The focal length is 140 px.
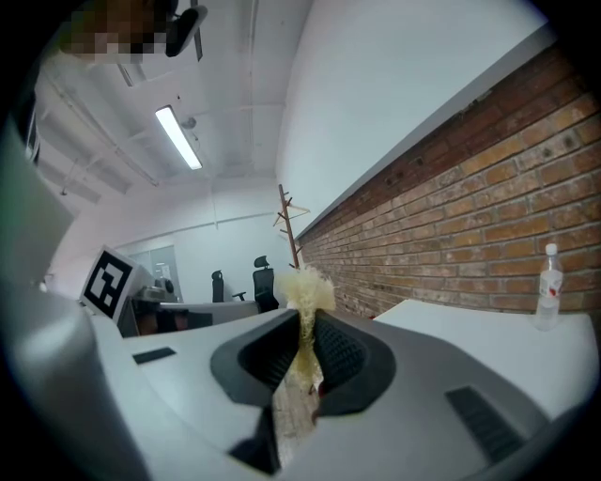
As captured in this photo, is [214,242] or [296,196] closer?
[296,196]

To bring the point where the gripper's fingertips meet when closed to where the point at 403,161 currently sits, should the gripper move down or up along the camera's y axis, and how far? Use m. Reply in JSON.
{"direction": "up", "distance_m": 0.415}

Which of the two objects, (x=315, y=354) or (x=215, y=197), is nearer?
(x=315, y=354)

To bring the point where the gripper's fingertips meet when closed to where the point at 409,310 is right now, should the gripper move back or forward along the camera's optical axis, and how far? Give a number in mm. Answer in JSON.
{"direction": "forward", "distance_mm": 417}

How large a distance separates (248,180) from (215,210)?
38.54 inches

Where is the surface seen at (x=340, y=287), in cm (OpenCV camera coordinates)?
(37.0, 50.0, 141.3)

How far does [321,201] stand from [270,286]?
1.54 meters

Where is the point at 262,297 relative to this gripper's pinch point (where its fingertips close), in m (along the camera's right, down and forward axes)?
(-0.630, 0.816, 1.869)

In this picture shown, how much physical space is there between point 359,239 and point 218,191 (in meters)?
3.06

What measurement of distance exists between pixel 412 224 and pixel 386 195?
8.40 inches

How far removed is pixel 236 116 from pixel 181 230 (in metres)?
2.42

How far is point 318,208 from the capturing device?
121.7 centimetres

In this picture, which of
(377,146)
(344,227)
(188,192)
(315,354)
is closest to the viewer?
(315,354)

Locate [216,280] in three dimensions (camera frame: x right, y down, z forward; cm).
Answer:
(-155.4, 72.3, 218.9)

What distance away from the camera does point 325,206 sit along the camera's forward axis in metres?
1.09

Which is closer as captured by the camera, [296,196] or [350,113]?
[350,113]

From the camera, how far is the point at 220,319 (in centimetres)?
10.9

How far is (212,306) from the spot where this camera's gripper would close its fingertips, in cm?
7.9

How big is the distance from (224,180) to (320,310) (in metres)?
3.51

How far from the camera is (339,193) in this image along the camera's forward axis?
867 mm

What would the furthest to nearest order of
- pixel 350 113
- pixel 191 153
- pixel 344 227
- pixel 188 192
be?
pixel 188 192
pixel 191 153
pixel 344 227
pixel 350 113

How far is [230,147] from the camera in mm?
2111

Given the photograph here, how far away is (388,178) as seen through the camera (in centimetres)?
64.0

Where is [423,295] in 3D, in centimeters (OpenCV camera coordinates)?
(57.3, 27.1, 53.6)

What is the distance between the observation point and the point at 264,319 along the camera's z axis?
0.273 feet

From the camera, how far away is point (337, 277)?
4.750 feet

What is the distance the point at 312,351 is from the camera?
9.4cm
